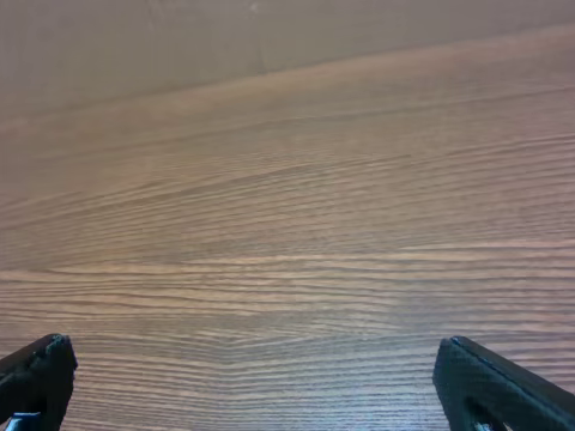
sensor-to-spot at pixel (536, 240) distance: 0.287 m
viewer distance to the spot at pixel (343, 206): 0.346 m
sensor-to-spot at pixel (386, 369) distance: 0.236 m
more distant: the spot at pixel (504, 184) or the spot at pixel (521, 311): the spot at pixel (504, 184)
